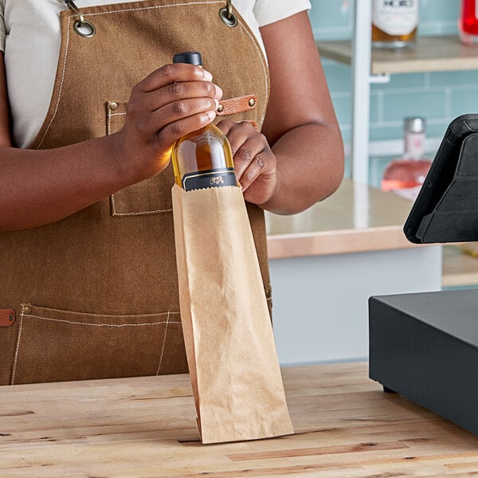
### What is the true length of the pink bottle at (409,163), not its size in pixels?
0.19 m

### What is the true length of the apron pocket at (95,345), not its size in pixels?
0.24 m

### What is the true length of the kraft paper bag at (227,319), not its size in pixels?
0.29 m

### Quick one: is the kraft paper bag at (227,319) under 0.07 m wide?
no

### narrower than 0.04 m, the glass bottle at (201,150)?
no

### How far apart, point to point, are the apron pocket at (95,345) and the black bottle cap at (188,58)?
0.63 m

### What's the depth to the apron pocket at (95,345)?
2.26 m

